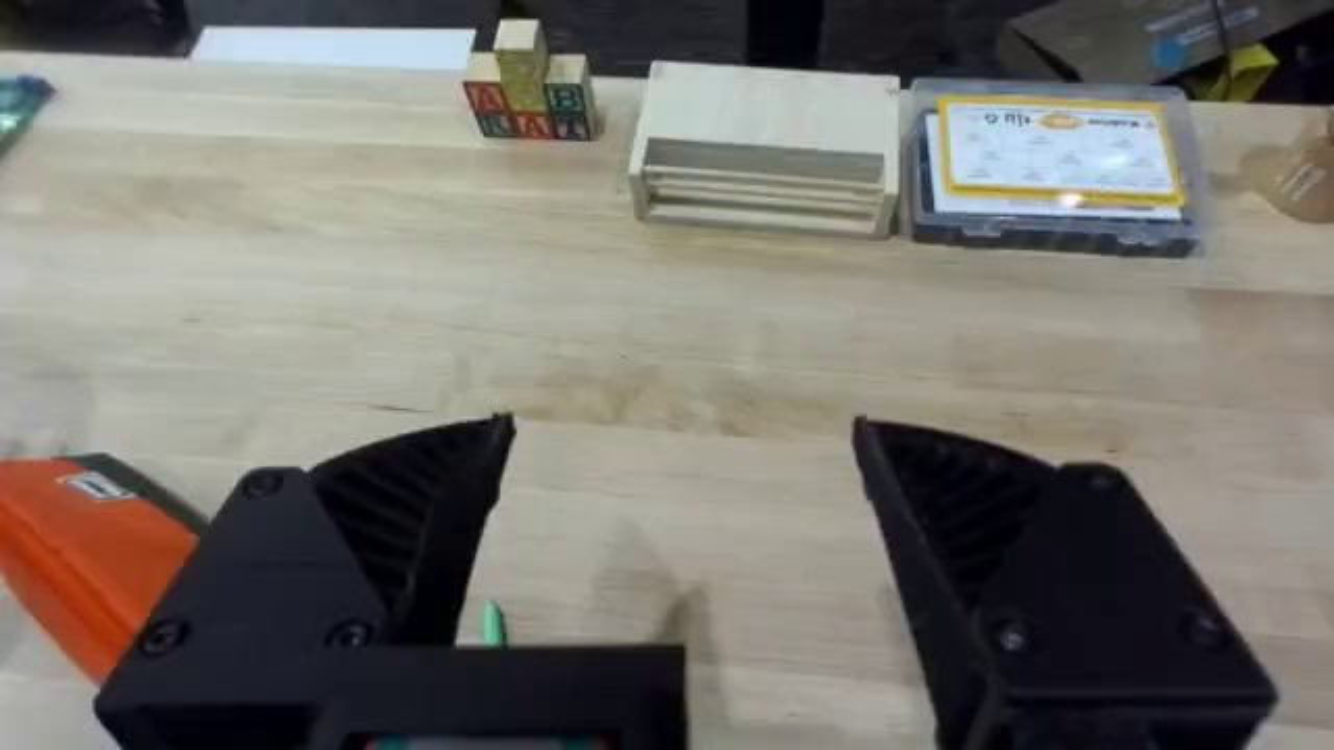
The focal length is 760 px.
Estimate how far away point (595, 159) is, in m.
0.61
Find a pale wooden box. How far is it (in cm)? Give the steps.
Position in the image: (772, 144)
Endpoints: (634, 140), (896, 158)
Span in the image = sqrt((896 - 634)**2 + (158 - 140)**2) = 263 px
Real span ~ 18.3 cm
Depth = focal length * real span / span in the image = 760 * 18.3 / 263 = 52.9 cm
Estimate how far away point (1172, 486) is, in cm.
46.1
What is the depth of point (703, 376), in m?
0.51
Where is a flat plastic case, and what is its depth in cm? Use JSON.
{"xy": [1064, 155], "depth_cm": 53.6}
